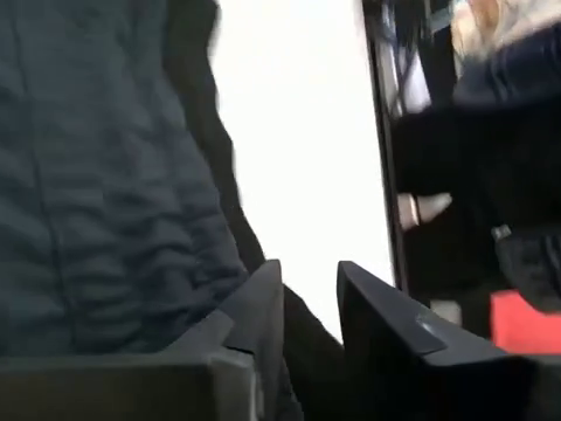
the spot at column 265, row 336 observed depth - 70 millimeters
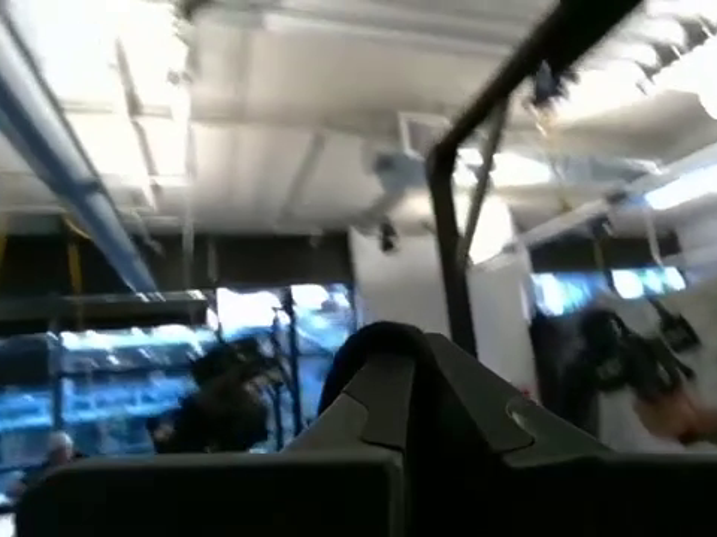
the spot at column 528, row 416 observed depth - 66 millimeters
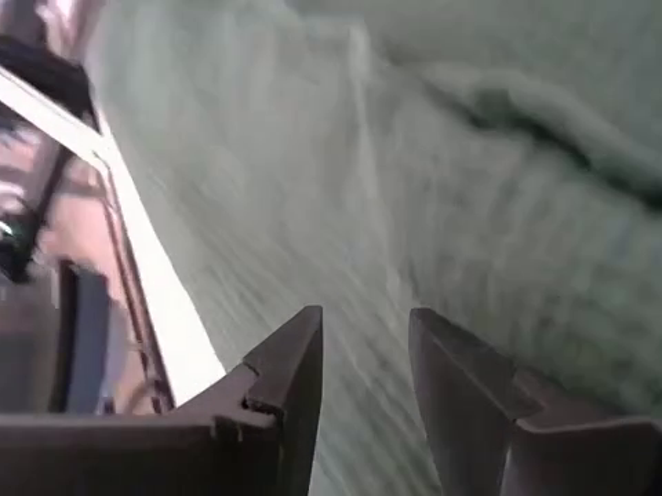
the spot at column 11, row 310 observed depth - 1486 millimeters
